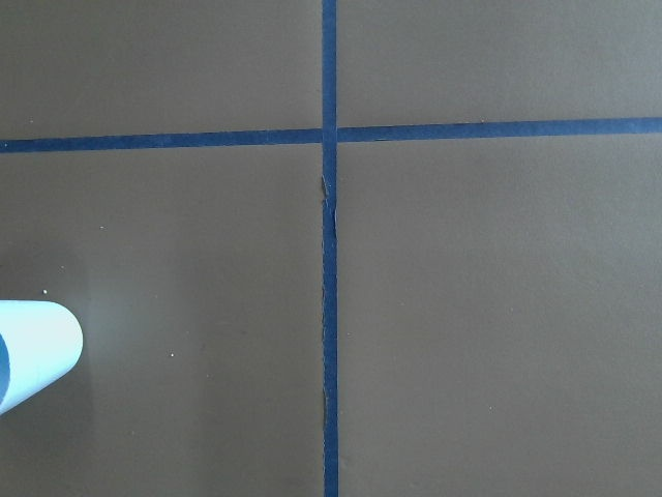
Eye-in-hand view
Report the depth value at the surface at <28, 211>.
Approx. 0.359 metres
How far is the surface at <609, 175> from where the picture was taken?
Approx. 0.316 metres
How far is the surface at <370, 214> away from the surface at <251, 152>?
Approx. 0.095 metres
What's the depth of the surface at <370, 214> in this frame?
Approx. 0.332 metres
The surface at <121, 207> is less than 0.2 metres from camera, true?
No
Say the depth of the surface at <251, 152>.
Approx. 0.340 metres
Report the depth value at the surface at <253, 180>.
Approx. 0.340 metres
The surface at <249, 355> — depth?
Approx. 0.343 metres
